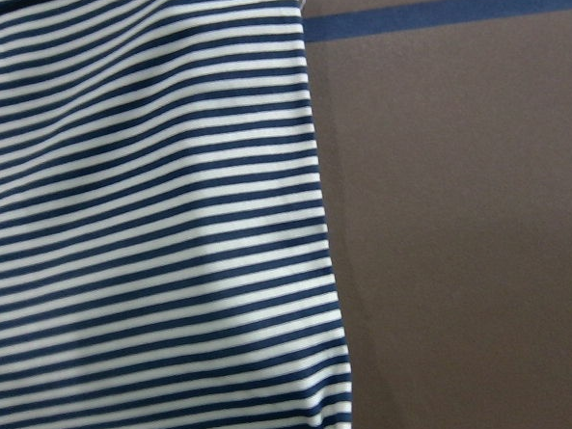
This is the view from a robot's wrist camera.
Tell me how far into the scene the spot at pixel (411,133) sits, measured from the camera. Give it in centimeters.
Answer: 17 centimeters
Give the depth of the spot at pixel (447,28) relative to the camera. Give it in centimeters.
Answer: 17 centimeters
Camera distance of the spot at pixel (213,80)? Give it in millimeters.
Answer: 169 millimeters
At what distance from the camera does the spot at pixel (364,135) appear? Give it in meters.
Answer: 0.17 meters
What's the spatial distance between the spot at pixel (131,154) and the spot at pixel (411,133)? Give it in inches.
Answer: 4 inches
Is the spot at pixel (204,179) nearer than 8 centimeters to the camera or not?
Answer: No
